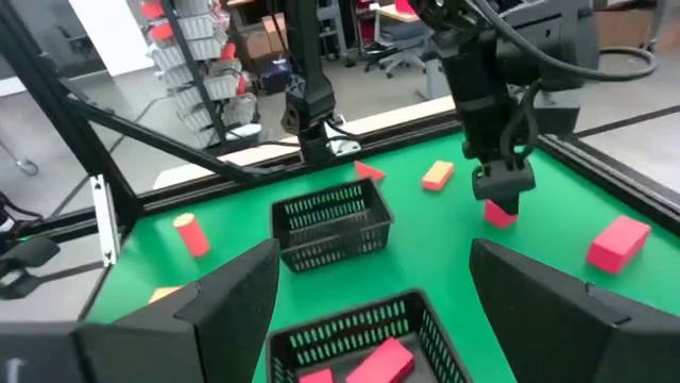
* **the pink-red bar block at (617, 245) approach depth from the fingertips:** 209 millimetres
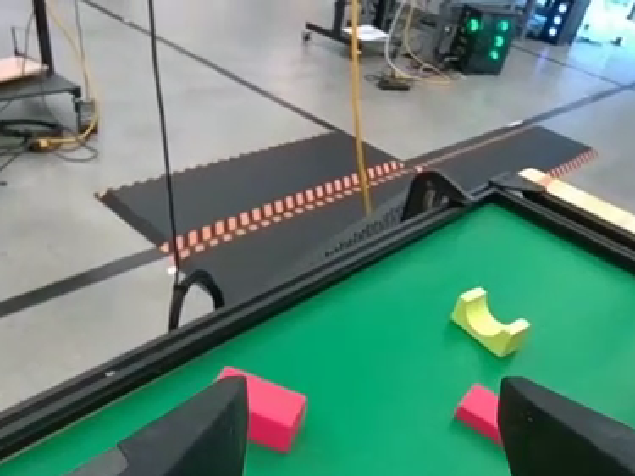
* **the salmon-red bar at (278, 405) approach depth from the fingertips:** 234 millimetres
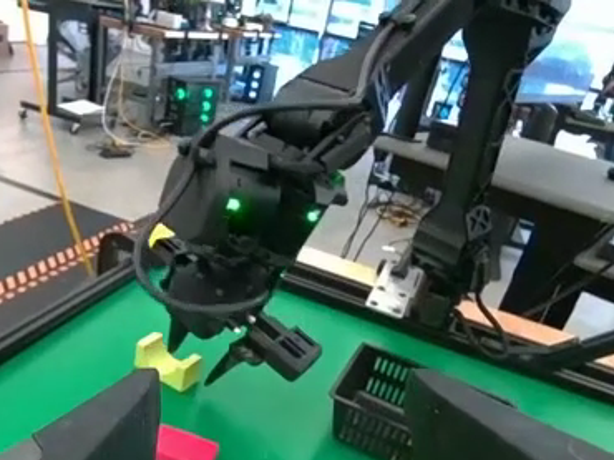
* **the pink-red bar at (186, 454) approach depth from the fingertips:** 283 millimetres
